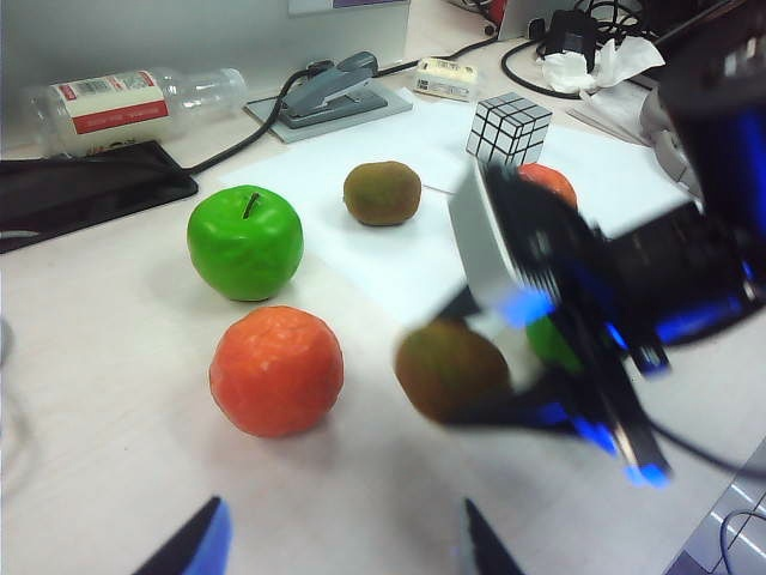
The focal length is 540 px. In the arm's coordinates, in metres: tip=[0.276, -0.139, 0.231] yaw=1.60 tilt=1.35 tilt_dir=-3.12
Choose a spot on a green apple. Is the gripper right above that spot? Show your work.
Green apple: at (244, 242)
Where the gripper would land: below the image
Error right in the image ≈ -0.086 m
Error up in the image ≈ 0.245 m
Image right, in the arm's axes = (cos(yaw), sin(yaw)) = (cos(1.60), sin(1.60)) = (-0.029, 1.000)
Image up, in the arm's axes = (-sin(yaw), cos(yaw)) = (-1.000, -0.029)
Move = error right * image right + error up * image up = -0.086 * (-0.029, 1.000) + 0.245 * (-1.000, -0.029) = (-0.243, -0.093) m
New position = tip + move = (0.276, -0.139) + (-0.243, -0.093) = (0.033, -0.232) m
Distance to move = sqrt((-0.243)^2 + (-0.093)^2) = 0.260 m
Lined up (within 0.02 m)? 0.260 >= 0.02, so no
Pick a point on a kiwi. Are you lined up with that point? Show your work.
Kiwi: at (383, 193)
Where the gripper would land: below the image
Error right in the image ≈ 0.004 m
Error up in the image ≈ 0.355 m
Image right, in the arm's axes = (cos(yaw), sin(yaw)) = (cos(1.60), sin(1.60)) = (-0.029, 1.000)
Image up, in the arm's axes = (-sin(yaw), cos(yaw)) = (-1.000, -0.029)
Move = error right * image right + error up * image up = 0.004 * (-0.029, 1.000) + 0.355 * (-1.000, -0.029) = (-0.355, -0.006) m
New position = tip + move = (0.276, -0.139) + (-0.355, -0.006) = (-0.079, -0.145) m
Distance to move = sqrt((-0.355)^2 + (-0.006)^2) = 0.355 m
Lined up (within 0.02 m)? 0.355 >= 0.02, so no
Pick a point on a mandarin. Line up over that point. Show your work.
Mandarin: at (275, 371)
Where the gripper would land: below the image
Error right in the image ≈ -0.047 m
Error up in the image ≈ 0.139 m
Image right, in the arm's axes = (cos(yaw), sin(yaw)) = (cos(1.60), sin(1.60)) = (-0.029, 1.000)
Image up, in the arm's axes = (-sin(yaw), cos(yaw)) = (-1.000, -0.029)
Move = error right * image right + error up * image up = -0.047 * (-0.029, 1.000) + 0.139 * (-1.000, -0.029) = (-0.138, -0.051) m
New position = tip + move = (0.276, -0.139) + (-0.138, -0.051) = (0.138, -0.190) m
Distance to move = sqrt((-0.138)^2 + (-0.051)^2) = 0.147 m
Lined up already (within 0.02 m)? 0.147 >= 0.02, so no
